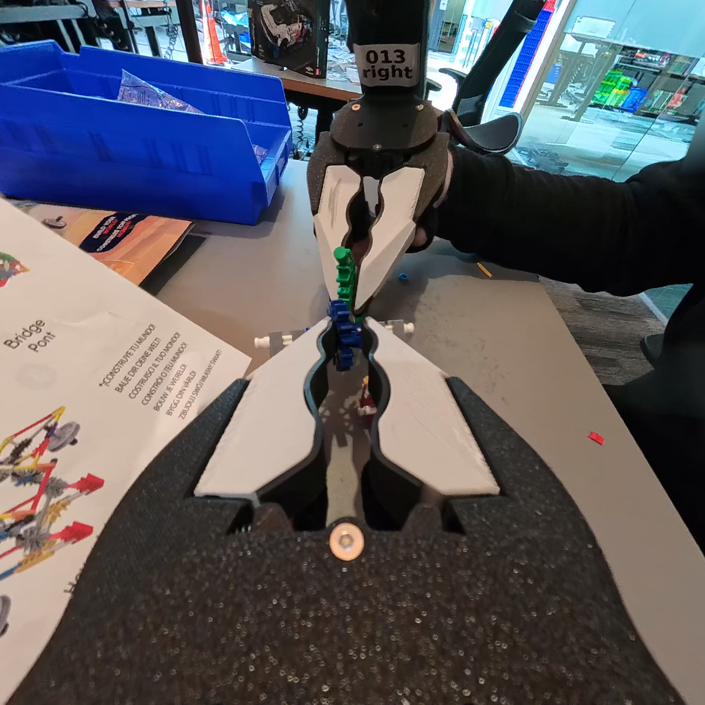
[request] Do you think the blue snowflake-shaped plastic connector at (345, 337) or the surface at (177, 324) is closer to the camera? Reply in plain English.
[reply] The surface at (177, 324).
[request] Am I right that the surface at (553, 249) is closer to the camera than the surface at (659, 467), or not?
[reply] no
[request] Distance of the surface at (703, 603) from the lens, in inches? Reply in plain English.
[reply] I'd estimate 6.3in.
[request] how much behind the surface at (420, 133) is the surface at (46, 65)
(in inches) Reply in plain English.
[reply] Roughly 6.5in farther from the camera.
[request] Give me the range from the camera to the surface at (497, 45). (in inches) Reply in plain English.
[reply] I'd estimate 52.4in.
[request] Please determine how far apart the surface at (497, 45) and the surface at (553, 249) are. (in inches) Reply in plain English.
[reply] I'd say 66.7in.
